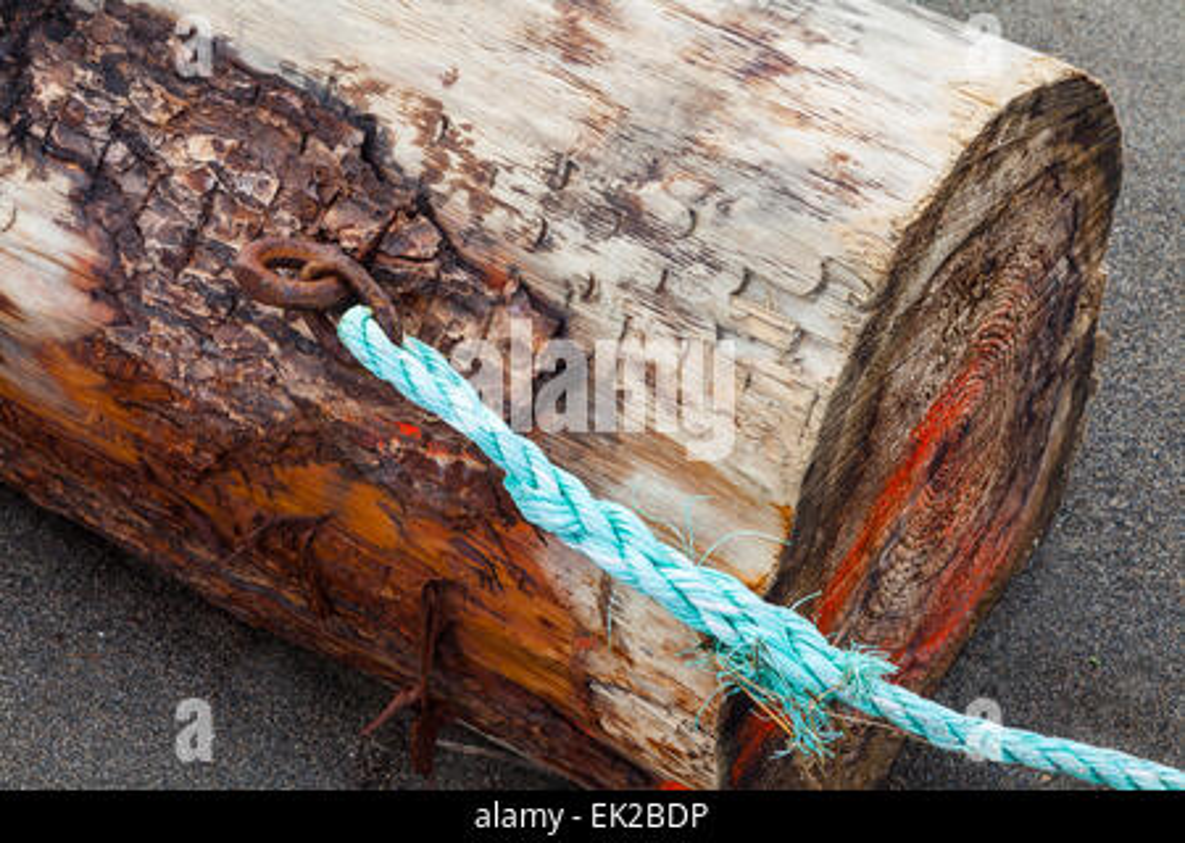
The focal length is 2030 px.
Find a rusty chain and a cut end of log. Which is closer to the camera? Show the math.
Rusty chain: at (312, 285), depth ~ 117.5 cm
Cut end of log: at (957, 412), depth ~ 133.0 cm
Depths: 117.5 < 133.0
Answer: rusty chain
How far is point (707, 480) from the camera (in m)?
1.15
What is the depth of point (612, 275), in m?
1.16
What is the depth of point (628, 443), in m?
1.17
